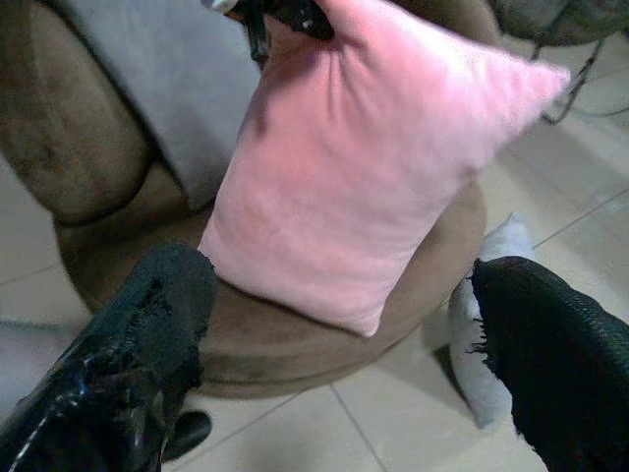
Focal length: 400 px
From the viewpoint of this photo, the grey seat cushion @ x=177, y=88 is 55 cm away.
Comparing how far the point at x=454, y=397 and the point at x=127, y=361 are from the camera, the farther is the point at x=454, y=397.
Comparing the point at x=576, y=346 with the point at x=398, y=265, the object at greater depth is the point at x=398, y=265.
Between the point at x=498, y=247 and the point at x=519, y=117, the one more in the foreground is the point at x=519, y=117.
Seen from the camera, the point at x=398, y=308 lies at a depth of 59 cm.
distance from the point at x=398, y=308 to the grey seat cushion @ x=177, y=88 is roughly 44 cm
